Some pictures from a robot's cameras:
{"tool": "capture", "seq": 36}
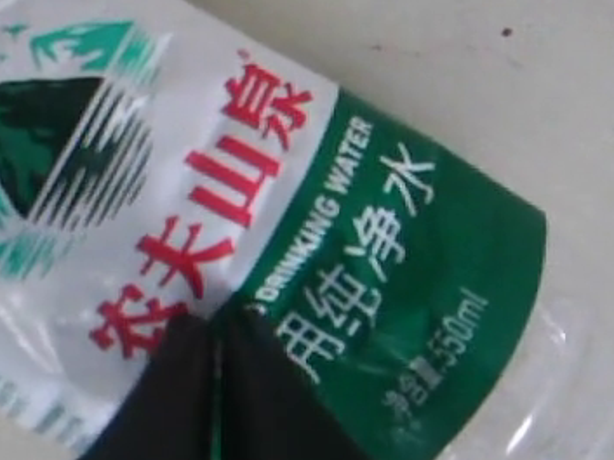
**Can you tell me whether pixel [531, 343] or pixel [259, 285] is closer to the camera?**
Pixel [259, 285]

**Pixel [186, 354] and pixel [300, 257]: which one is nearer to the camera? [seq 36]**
Pixel [186, 354]

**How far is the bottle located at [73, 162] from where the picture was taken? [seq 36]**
115 millimeters

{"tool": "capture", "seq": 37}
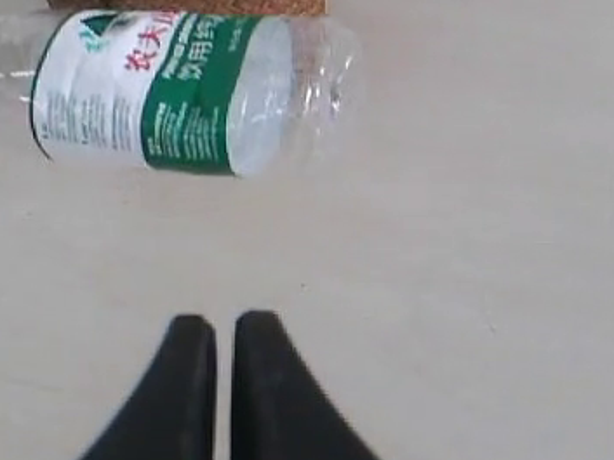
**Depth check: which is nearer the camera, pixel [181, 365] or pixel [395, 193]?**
Pixel [181, 365]

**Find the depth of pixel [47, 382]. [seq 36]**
128 millimeters

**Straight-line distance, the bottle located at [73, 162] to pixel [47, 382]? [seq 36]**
35 millimeters

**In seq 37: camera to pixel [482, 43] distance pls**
613 millimeters

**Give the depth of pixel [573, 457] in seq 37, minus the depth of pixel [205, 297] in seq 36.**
264 millimeters

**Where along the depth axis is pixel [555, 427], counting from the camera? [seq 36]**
184 millimeters

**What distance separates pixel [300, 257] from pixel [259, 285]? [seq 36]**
7 millimeters

